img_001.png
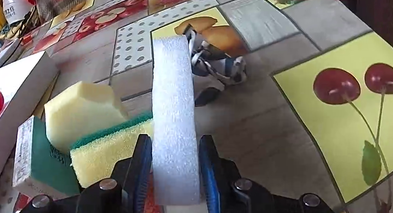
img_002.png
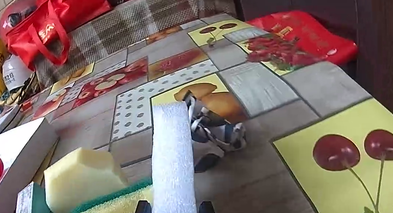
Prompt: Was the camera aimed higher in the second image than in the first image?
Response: yes

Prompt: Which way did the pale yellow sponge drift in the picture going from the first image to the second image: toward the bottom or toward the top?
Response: toward the bottom

